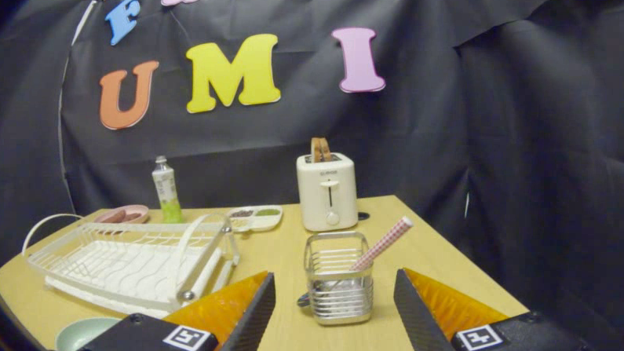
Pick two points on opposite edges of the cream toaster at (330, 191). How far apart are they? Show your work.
Physical size ≈ 11.7 cm
Edges: (299, 194), (355, 189)
Size in pixels = √((355 - 299)² + (194 - 189)²) = 56 px
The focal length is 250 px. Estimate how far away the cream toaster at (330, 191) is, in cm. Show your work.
Distance = focal length · physical size / size in pixels = 250 · 11.7 / 56 = 52.2 cm
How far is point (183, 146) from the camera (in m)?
0.758
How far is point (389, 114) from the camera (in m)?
0.852
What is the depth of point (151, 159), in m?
0.734
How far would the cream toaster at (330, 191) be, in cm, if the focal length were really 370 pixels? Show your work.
Distance = focal length · physical size / size in pixels = 370 · 11.7 / 56 = 77.3 cm
